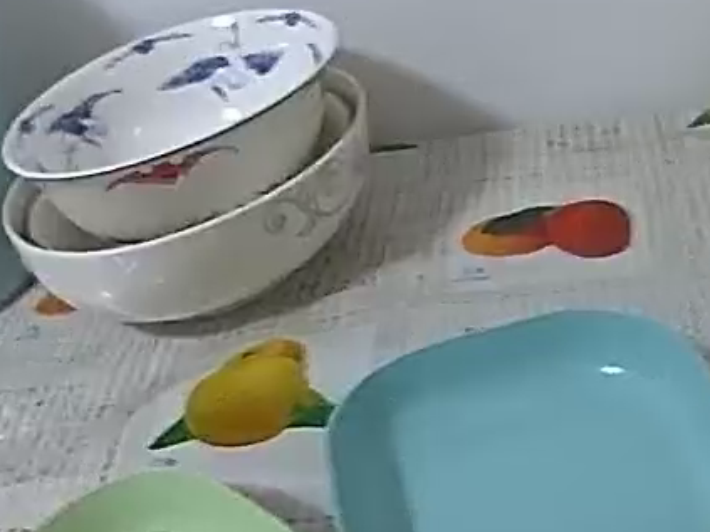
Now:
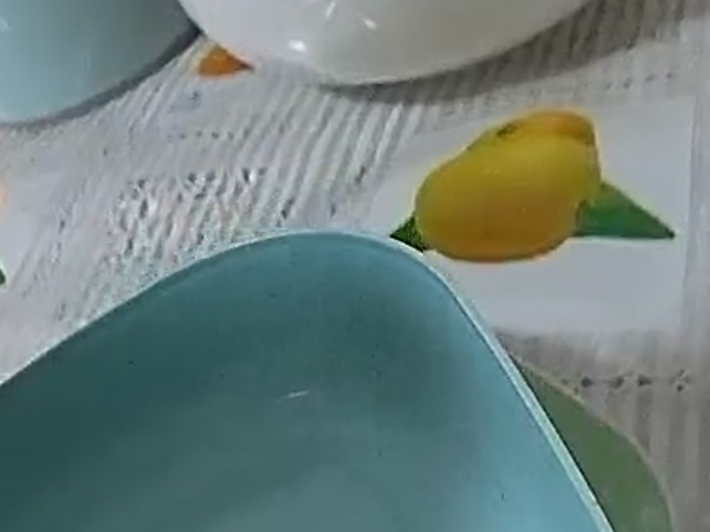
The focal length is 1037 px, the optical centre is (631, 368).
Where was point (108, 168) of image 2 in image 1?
out of view
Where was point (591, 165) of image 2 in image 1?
[302, 377]
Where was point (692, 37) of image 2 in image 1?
[385, 280]
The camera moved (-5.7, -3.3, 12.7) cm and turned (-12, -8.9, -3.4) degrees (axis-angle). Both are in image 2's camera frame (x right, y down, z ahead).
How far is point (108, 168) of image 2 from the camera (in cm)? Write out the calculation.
Same point in image 1: out of view, so can't triangulate
Estimated depth ≈ 35.7 cm
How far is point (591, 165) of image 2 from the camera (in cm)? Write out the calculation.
Same point in image 1: (302, 377)
Lens distortion: too large to triangulate
Estimated depth ≈ 30.0 cm
